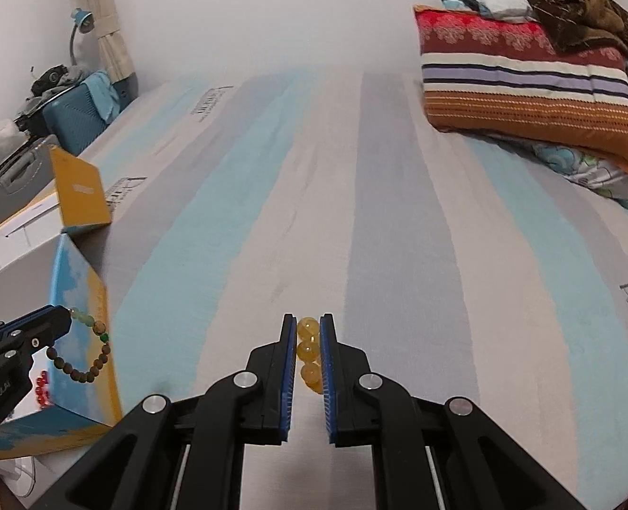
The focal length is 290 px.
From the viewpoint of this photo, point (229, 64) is 100.1 cm away.
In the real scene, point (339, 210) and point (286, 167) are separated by 17.6 cm, point to point.
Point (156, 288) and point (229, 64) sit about 107.0 cm from each other.
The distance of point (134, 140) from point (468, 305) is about 99.5 cm.
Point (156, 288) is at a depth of 35.8 cm.
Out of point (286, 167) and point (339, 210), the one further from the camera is point (286, 167).
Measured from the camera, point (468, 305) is 31.8 cm away.
